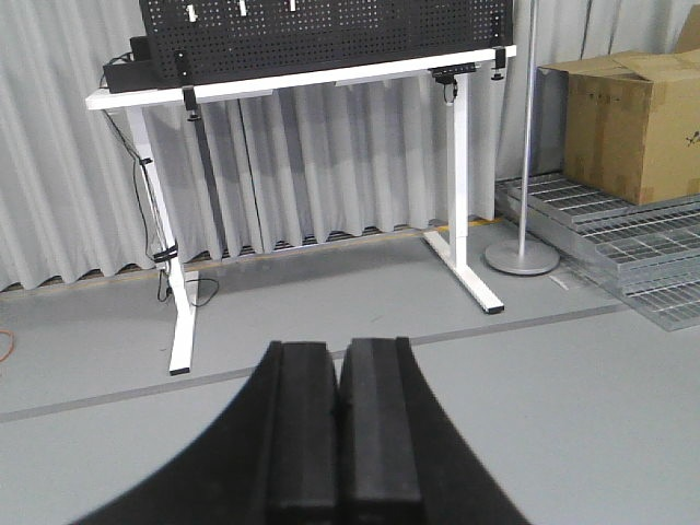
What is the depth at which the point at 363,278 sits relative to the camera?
6.945 ft

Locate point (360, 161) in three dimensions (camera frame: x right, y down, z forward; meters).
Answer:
(0.097, -0.337, 2.328)

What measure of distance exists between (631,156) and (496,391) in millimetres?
1087

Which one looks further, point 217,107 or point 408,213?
point 408,213

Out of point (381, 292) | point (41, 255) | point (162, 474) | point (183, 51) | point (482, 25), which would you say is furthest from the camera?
point (41, 255)

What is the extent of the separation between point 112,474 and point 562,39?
238.7 centimetres

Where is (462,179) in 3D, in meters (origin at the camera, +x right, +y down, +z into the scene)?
(0.444, -0.213, 1.931)

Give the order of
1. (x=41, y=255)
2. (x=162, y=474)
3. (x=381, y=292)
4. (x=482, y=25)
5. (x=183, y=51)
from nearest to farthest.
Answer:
1. (x=162, y=474)
2. (x=183, y=51)
3. (x=482, y=25)
4. (x=381, y=292)
5. (x=41, y=255)

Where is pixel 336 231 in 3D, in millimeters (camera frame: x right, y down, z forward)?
(-7, -36, 2458)

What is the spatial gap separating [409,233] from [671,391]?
123.8 cm

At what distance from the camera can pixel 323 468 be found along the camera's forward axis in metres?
0.086

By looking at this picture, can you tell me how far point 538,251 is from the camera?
2139 mm

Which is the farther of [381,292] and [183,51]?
[381,292]

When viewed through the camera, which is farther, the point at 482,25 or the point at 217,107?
the point at 217,107

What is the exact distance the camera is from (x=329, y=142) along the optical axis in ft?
7.424

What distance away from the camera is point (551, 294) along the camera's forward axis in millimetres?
1887

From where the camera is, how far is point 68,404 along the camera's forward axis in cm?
158.1

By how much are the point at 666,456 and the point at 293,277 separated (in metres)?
1.371

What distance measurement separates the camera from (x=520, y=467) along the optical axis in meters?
1.224

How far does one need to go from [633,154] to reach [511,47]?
0.764 meters

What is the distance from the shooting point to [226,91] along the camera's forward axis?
142.5 centimetres

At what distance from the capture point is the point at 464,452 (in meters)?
0.085

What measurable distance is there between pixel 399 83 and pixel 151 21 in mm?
1133
